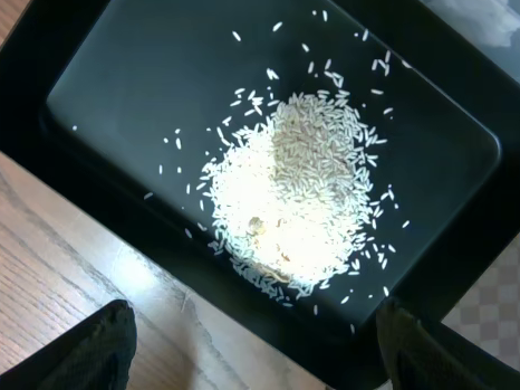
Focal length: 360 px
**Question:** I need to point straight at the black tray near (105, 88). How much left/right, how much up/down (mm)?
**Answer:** 90 millimeters to the left; 30 millimeters up

